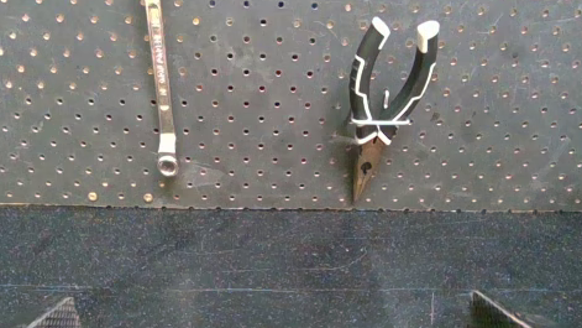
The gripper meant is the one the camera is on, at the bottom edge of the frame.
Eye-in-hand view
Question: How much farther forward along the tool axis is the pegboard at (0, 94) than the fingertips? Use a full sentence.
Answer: The fingertips would draw level with the pegboard at (0, 94) after a forward move of 23.7 centimeters.

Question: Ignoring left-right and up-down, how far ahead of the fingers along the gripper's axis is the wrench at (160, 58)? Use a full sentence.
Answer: Looking down the gripper's axis, the fingertips are behind the wrench at (160, 58) by 23.7 centimeters.

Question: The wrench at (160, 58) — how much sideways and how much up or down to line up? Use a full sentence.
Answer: In the wrist camera view, aligning the jaws with the wrench at (160, 58) takes a move of 9.5 centimeters left and 1.4 centimeters up.

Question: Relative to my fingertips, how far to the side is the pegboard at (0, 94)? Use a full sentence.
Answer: The left-right offset of the pegboard at (0, 94) with respect to the end effector is 23.3 centimeters left.

